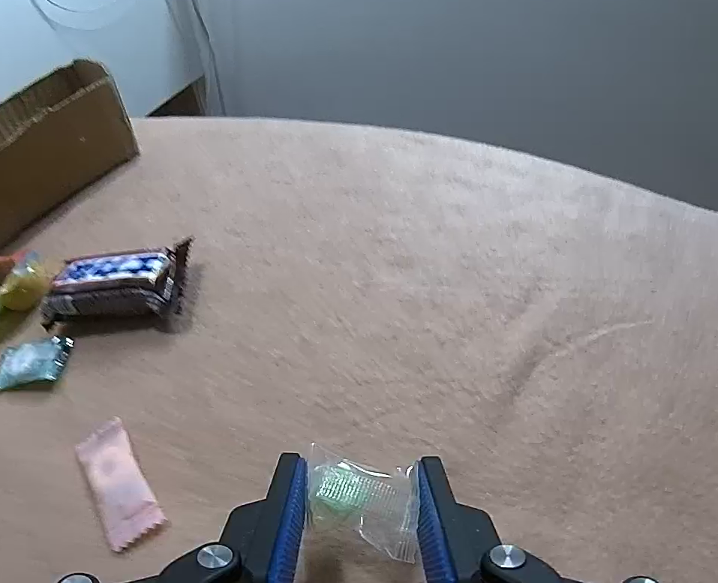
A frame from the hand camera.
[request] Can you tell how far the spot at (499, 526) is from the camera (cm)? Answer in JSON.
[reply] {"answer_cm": 11.9}
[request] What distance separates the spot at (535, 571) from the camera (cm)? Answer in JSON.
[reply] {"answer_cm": 6.6}
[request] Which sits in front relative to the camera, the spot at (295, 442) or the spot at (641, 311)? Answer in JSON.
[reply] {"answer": "spot at (295, 442)"}
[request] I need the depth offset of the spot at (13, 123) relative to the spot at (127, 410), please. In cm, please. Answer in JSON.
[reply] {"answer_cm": 17.0}
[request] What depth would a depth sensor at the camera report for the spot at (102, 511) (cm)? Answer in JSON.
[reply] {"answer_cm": 12.6}
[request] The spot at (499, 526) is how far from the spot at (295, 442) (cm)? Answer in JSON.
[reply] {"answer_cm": 7.0}
